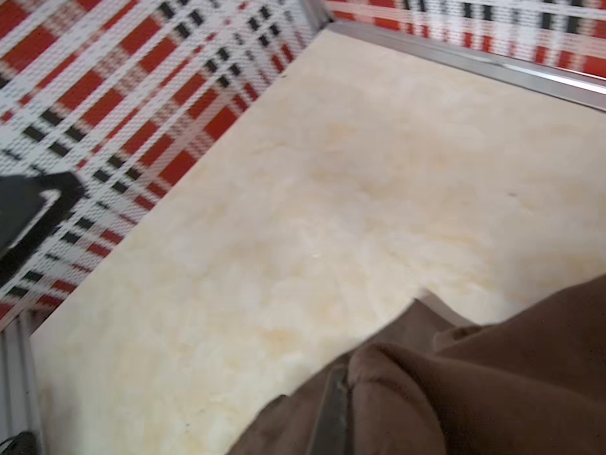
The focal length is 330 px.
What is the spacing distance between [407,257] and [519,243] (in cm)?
11.2

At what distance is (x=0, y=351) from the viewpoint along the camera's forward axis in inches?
24.51

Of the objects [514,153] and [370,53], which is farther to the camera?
[370,53]

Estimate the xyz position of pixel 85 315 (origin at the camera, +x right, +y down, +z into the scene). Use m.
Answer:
(-0.326, 0.124, 0.567)

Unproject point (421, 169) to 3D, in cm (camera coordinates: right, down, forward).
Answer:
(14.9, -6.8, 39.0)

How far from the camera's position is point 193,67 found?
605 millimetres

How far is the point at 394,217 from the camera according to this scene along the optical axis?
1.240 ft

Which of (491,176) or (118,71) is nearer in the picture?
(491,176)

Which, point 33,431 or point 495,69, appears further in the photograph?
point 33,431

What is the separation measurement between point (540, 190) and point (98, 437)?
0.573 meters

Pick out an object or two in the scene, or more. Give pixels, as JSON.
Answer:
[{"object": "brown cloth", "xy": [590, 377]}]

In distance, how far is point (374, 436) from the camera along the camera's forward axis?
2.82 inches

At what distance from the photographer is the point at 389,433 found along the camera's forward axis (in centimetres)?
6.8

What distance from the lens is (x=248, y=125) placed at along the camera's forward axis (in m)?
0.604

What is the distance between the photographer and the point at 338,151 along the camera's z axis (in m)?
0.469

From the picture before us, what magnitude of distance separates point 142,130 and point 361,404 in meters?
0.639

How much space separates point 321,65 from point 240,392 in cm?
49.6

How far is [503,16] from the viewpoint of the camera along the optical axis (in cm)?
39.3
